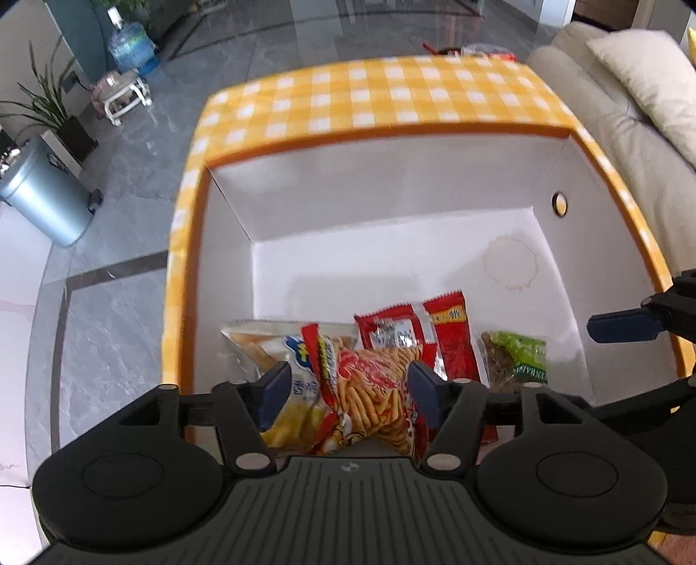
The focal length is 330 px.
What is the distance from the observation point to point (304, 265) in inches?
10.94

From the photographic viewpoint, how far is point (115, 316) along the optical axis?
0.713 m

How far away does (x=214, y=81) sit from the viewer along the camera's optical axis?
116.7 cm

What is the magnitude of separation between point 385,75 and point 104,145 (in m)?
1.442

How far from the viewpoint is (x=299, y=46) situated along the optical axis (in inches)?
49.14

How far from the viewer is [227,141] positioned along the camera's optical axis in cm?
36.0

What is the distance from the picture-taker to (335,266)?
27.5 cm

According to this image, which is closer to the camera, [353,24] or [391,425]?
[391,425]

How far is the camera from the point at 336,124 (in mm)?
354

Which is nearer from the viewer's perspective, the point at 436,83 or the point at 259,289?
the point at 259,289

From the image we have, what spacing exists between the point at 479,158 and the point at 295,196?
0.478 ft

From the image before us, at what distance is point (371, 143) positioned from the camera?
20.1 cm

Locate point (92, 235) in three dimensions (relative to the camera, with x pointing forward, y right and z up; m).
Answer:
(0.852, -0.899, 0.193)

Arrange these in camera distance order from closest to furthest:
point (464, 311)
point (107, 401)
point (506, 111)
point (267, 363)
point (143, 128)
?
point (267, 363) → point (464, 311) → point (506, 111) → point (107, 401) → point (143, 128)

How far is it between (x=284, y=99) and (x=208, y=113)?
0.122 metres

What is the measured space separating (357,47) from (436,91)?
1.193m

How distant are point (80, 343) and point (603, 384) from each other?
3.640ft

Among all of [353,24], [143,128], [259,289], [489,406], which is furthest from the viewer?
[353,24]

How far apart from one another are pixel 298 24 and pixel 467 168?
6.243 feet

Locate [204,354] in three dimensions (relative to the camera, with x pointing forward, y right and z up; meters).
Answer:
(0.164, -0.081, -0.035)

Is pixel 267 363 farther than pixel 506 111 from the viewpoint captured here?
No

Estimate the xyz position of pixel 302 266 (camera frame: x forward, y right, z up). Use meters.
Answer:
(0.277, -0.041, 0.021)

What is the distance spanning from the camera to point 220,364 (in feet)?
0.586
